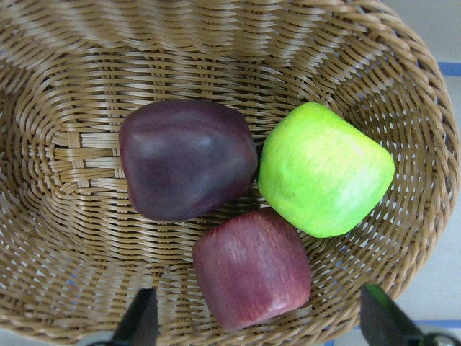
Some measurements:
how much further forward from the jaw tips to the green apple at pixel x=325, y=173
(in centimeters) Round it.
4
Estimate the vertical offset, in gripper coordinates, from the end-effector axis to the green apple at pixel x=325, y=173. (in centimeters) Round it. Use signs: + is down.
-5
